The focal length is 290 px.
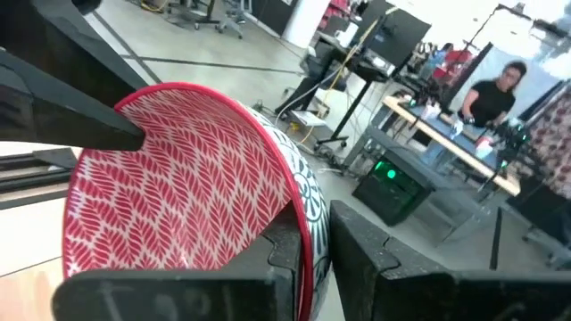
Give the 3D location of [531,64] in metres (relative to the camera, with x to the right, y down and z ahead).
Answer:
(2.340, -0.931, 2.734)

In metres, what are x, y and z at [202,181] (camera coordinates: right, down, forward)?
(-0.042, 0.010, 0.148)

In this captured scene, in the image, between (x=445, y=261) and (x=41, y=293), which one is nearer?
(x=41, y=293)

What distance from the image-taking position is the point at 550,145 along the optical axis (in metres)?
2.715

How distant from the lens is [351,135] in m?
2.880

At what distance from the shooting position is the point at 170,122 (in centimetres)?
13.7

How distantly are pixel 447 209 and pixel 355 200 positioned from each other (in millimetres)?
756

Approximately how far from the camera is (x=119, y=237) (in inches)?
5.79

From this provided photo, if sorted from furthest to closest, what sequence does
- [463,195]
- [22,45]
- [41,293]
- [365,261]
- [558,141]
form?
[558,141]
[463,195]
[41,293]
[22,45]
[365,261]

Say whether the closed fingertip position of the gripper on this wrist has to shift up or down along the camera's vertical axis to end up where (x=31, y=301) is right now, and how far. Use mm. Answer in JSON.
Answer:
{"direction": "down", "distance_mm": 162}

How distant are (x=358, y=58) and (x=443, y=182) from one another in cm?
116.4

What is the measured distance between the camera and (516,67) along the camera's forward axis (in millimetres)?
2663

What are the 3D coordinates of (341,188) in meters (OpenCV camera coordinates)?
(0.463, 0.212, 2.394)

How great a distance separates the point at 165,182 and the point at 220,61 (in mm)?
3732

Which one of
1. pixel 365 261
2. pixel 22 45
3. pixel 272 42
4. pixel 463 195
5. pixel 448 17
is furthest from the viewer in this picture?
pixel 272 42

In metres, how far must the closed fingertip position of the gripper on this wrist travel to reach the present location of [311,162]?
2.410

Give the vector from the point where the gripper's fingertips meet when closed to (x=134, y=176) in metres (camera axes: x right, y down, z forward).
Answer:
(-0.087, -0.011, 0.038)

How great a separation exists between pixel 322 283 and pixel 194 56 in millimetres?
3641

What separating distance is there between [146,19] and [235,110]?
4.368 metres

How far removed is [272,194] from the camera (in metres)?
0.130

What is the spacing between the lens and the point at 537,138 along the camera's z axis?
9.065 feet

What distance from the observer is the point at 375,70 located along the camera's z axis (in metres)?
2.328

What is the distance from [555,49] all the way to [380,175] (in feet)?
7.318

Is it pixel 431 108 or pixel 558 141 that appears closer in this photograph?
pixel 431 108

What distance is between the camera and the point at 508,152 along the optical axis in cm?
206.5

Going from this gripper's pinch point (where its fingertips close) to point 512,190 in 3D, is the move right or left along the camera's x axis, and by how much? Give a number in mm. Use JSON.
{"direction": "right", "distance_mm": 1378}

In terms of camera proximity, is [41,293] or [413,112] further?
[413,112]
